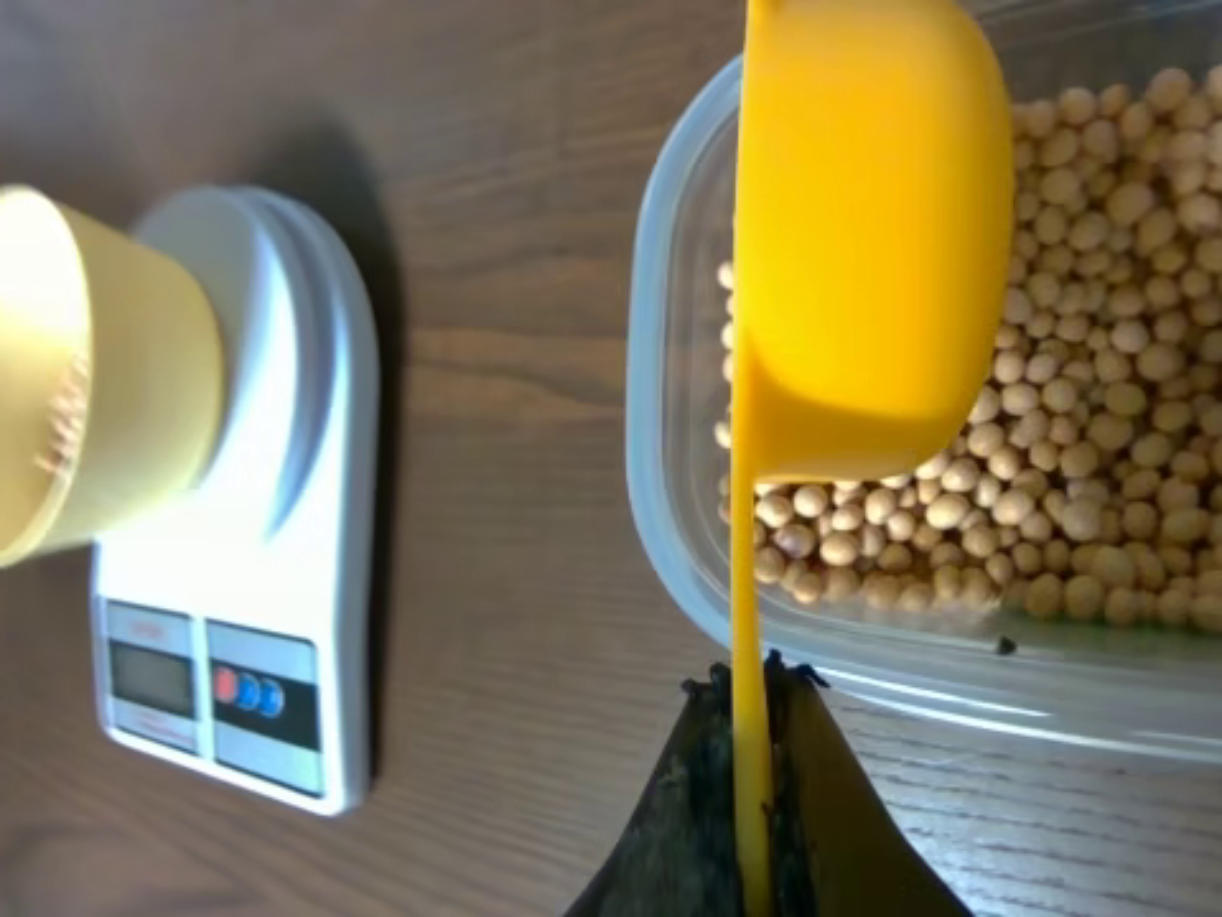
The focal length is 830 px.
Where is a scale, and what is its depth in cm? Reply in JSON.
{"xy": [232, 576], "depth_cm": 29.6}
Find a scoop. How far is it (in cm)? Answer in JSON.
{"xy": [877, 174], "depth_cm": 9.5}
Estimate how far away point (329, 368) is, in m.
0.272
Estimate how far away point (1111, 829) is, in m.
0.179
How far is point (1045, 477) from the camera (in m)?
0.146
